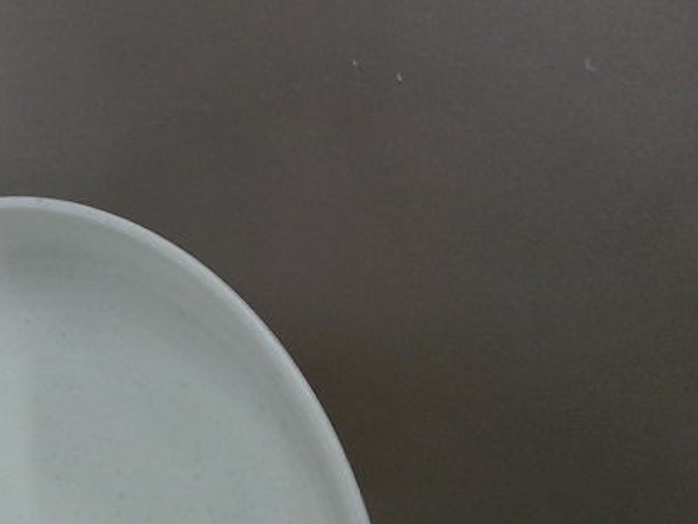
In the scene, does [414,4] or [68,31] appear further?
[68,31]

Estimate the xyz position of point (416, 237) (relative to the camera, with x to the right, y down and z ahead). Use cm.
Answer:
(1.9, -0.7, 22.4)

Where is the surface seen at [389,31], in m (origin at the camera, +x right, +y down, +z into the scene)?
(0.012, -0.069, 0.232)

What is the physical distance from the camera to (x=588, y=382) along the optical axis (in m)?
0.209

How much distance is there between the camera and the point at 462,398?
21.6 centimetres

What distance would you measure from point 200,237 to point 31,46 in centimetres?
9.5

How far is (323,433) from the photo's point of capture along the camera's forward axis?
0.194 m

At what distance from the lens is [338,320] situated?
8.94 inches

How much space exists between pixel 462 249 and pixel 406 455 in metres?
0.059

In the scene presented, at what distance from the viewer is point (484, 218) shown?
0.721 ft

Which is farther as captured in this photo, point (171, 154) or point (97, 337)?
point (171, 154)

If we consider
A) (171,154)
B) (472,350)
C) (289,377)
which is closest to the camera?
(289,377)

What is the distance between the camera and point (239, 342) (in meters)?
0.198

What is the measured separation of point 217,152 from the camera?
0.242 m

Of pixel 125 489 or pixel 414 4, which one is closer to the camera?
pixel 125 489

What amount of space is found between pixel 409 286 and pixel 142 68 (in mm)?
114

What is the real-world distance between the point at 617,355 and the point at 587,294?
1.7 cm

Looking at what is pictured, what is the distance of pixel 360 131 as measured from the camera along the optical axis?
9.11 inches

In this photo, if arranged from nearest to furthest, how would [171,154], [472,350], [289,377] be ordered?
1. [289,377]
2. [472,350]
3. [171,154]

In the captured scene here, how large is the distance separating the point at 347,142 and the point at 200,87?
0.174 ft

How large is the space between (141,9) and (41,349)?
0.118 m

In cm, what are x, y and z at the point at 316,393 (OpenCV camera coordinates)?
(-0.9, 3.8, 22.6)

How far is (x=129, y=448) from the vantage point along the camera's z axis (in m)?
0.201
